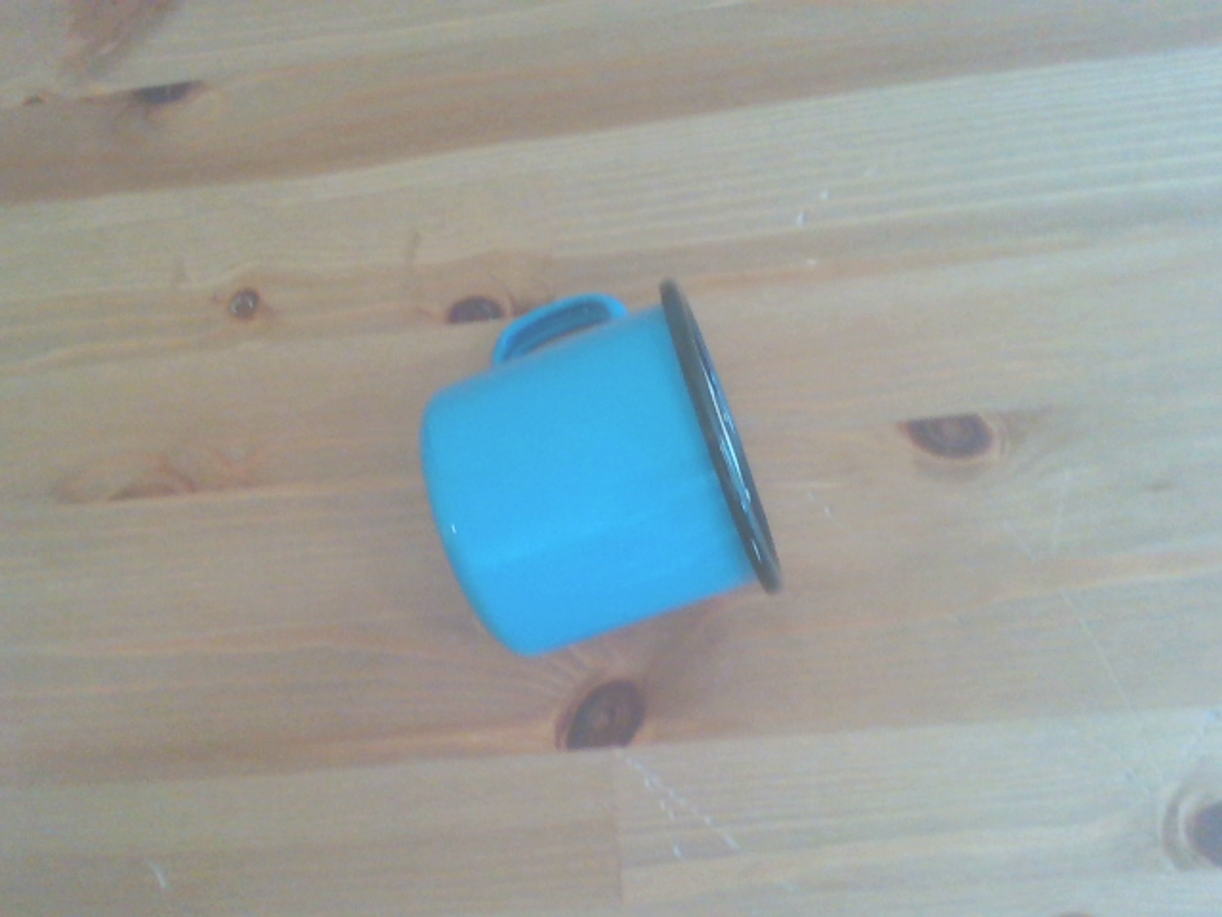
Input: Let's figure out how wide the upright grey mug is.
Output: not in the image
Input: Give the pixel coordinates of the mug.
Output: (585,478)
